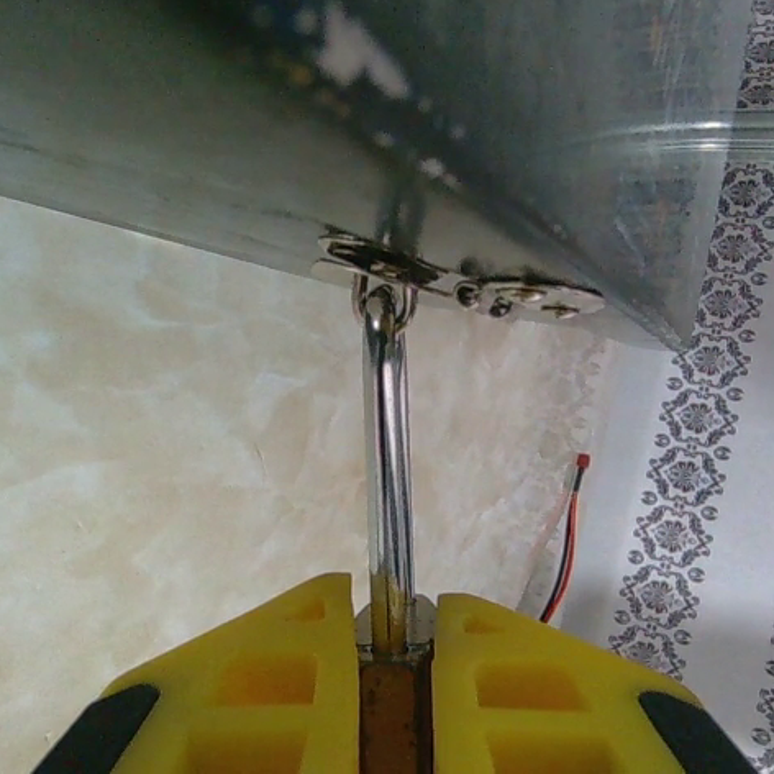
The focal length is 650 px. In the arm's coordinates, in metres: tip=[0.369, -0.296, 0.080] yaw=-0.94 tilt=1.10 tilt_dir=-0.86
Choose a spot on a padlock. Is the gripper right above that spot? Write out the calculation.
Padlock: at (389, 696)
Where the gripper would land: (99, 508)
Gap right in the image ≈ -0.018 m (measured parallel to the ground, though from here the point appears right of the landing spot)
Gap up in the image ≈ 0.007 m (measured parallel to the ground, though from here the point appears below the landing spot)
Image right, in the arm's axes = (cos(yaw), sin(yaw)) = (cos(-0.94), sin(-0.94)) = (0.590, -0.808)
Image up, in the arm's axes = (-sin(yaw), cos(yaw)) = (0.808, 0.590)
Move = gap right · image right + gap up · image up = -0.018 · (0.590, -0.808) + 0.007 · (0.808, 0.590) = (-0.005, 0.019) m
Goal = tip + move = (0.369, -0.296) + (-0.005, 0.019) = (0.364, -0.277) m
Length of the move = √((-0.005)² + 0.019²) = 0.01965 m
Lined up (within 0.02 m)? 0.01965 < 0.02, so yes
